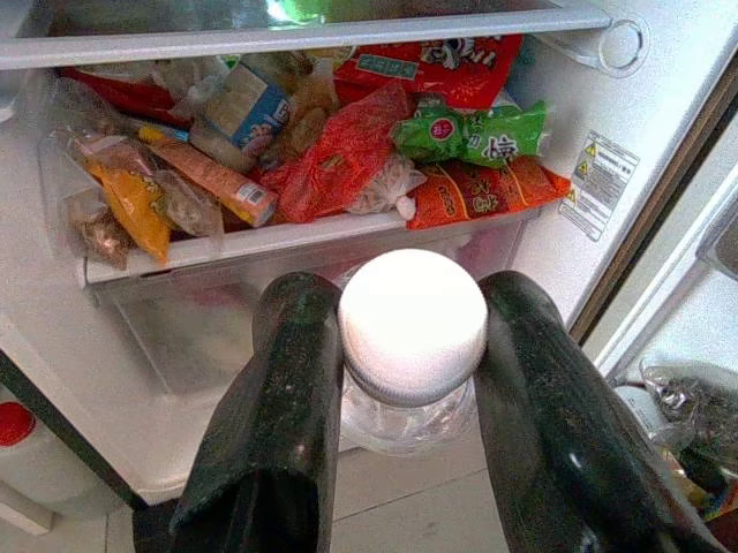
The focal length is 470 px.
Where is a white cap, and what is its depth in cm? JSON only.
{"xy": [411, 308], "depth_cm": 8.4}
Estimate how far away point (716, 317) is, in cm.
45.7
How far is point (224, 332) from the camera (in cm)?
62.4
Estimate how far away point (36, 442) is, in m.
0.52
